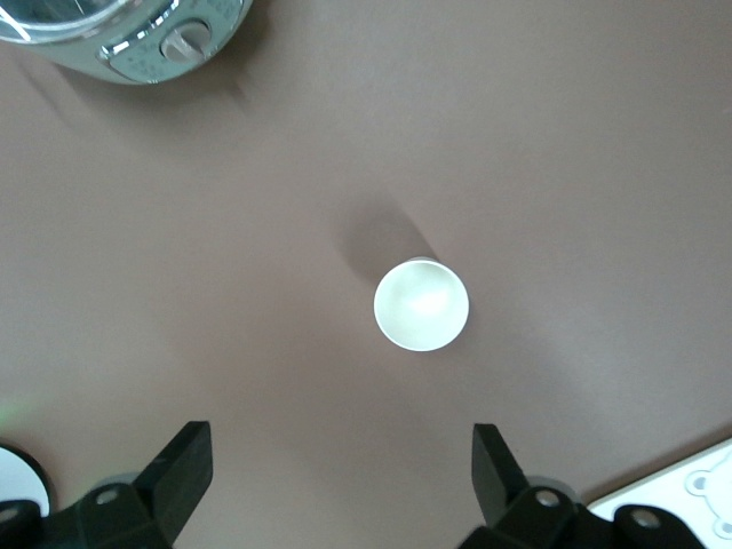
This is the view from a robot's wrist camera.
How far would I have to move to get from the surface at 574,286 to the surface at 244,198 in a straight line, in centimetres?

Looks like 33.7 cm.

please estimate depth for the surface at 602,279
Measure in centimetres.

Maybe 42.5 cm.

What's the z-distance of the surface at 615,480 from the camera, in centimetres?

I'd estimate 47.1 cm.

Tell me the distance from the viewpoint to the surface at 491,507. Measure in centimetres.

Estimated at 12.7 cm.

